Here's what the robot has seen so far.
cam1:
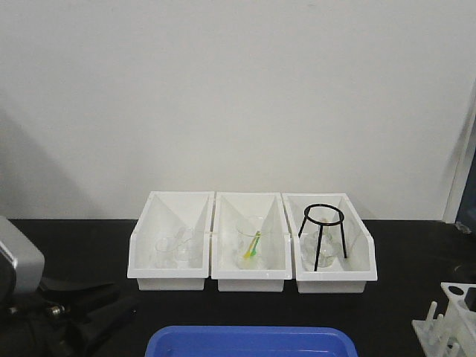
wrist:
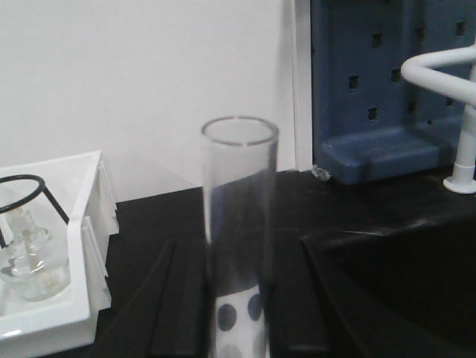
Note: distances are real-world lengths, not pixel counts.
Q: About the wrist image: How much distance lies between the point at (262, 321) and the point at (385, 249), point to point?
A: Approximately 0.406 meters
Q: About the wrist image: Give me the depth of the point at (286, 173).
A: Approximately 0.619 meters
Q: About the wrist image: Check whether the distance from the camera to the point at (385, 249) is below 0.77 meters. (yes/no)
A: Yes
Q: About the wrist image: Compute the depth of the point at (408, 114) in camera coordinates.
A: Approximately 0.607 meters
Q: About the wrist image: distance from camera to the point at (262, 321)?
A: Approximately 0.096 meters
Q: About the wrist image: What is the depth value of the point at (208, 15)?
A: Approximately 0.511 meters
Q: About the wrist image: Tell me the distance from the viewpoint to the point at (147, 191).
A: Approximately 0.595 meters
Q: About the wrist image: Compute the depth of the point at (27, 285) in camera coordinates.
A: Approximately 0.379 meters
